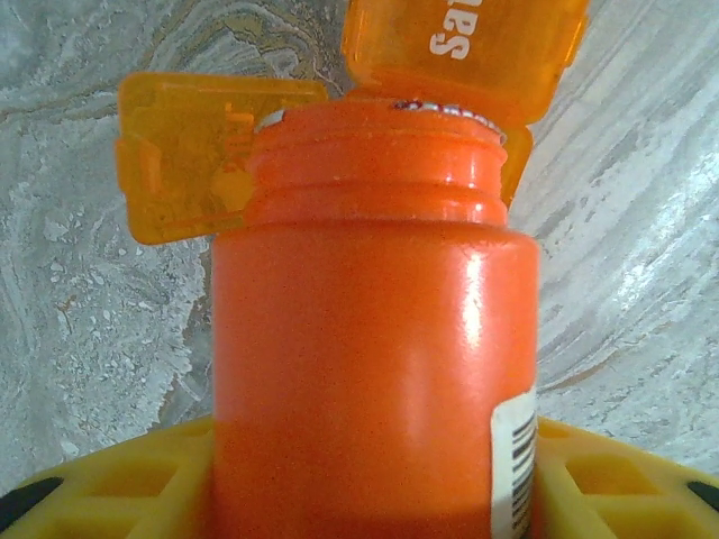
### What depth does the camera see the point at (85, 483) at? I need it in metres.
0.060

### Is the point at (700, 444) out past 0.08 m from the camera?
yes

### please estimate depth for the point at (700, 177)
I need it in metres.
0.099

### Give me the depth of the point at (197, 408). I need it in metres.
0.178

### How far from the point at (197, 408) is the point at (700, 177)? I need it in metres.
0.182

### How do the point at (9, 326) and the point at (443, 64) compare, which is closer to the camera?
point at (443, 64)

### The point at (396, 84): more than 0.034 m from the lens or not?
yes

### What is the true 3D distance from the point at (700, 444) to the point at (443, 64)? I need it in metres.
0.135

